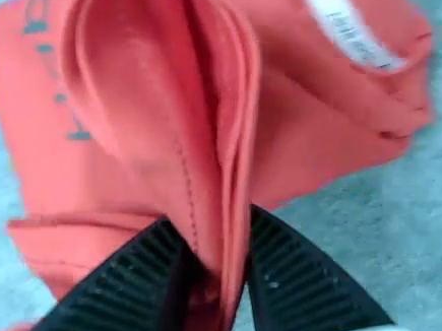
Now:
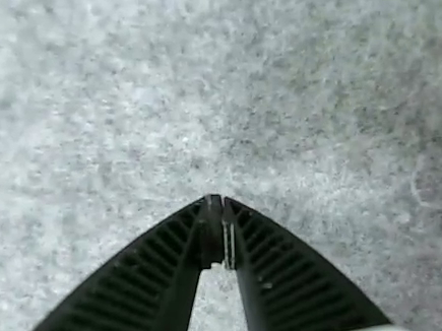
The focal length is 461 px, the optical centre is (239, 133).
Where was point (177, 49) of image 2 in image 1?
out of view
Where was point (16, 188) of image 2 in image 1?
out of view
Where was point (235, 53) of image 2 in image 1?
out of view
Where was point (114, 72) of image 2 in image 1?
out of view
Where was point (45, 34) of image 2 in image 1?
out of view
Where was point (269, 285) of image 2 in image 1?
on the gripper
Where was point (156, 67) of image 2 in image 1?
out of view
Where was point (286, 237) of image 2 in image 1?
on the gripper
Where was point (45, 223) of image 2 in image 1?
out of view
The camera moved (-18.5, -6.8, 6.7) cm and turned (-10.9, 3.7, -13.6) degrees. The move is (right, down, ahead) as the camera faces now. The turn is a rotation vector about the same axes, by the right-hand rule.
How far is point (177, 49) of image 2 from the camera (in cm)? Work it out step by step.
Match in image 1: out of view, so can't triangulate
Estimated depth ≈ 12.6 cm
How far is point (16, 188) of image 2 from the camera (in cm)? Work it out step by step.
Match in image 1: out of view, so can't triangulate
Estimated depth ≈ 14.1 cm
